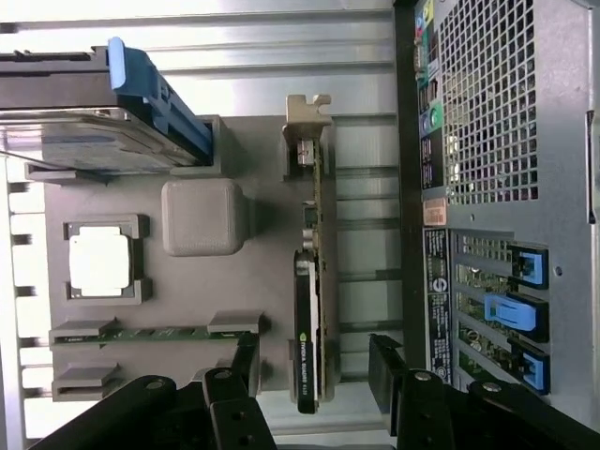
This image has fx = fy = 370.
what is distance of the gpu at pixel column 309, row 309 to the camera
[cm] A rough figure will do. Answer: 20cm.
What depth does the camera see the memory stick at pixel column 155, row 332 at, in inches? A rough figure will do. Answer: 11in.
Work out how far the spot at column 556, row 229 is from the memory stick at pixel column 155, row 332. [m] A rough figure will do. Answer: 0.25m.
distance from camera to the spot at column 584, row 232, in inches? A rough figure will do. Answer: 5in.
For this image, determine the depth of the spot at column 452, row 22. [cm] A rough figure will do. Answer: 21cm.
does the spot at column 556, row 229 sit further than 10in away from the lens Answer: No.
